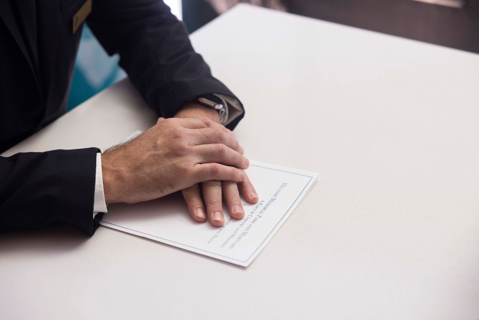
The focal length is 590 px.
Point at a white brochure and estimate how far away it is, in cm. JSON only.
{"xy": [228, 235], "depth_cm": 68.7}
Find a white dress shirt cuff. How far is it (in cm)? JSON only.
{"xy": [98, 189], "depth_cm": 70.2}
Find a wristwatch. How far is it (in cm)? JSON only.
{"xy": [215, 105], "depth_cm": 89.7}
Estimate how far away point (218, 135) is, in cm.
78.4
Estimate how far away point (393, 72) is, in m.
1.03
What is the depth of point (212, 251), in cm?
66.8
